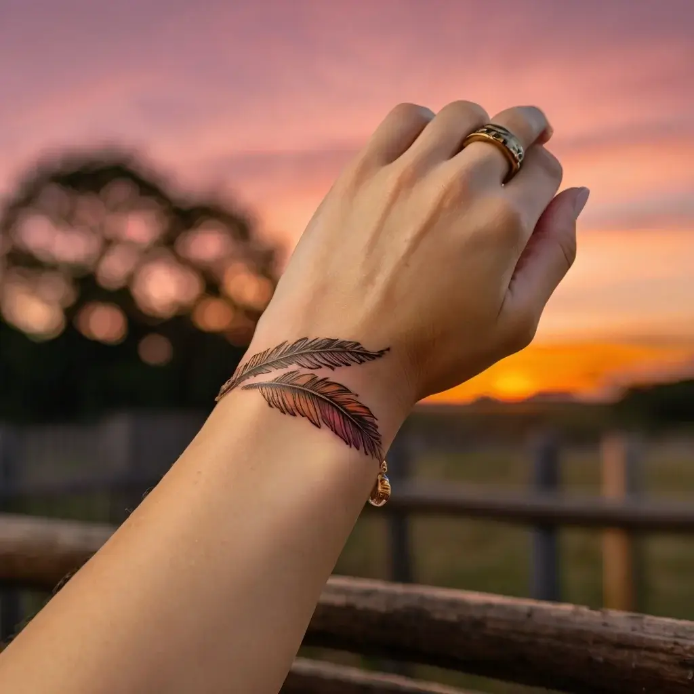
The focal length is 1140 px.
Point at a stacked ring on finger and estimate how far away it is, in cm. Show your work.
Position in the image: (501, 144)
Endpoints: (478, 128), (522, 162)
Span in the image = sqrt((522 - 478)^2 + (162 - 128)^2) = 56 px
True span ≈ 1.9 cm
Distance from the camera = focal length * true span / span in the image = 1140 * 1.9 / 56 = 38.7 cm
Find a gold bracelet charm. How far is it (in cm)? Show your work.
Position in the image: (380, 487)
Endpoints: (377, 505), (385, 461)
Span in the image = sqrt((385 - 377)^2 + (505 - 461)^2) = 45 px
True span ≈ 1.5 cm
Distance from the camera = focal length * true span / span in the image = 1140 * 1.5 / 45 = 38.0 cm
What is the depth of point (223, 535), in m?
0.323
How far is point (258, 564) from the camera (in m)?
0.322
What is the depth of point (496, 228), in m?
0.373
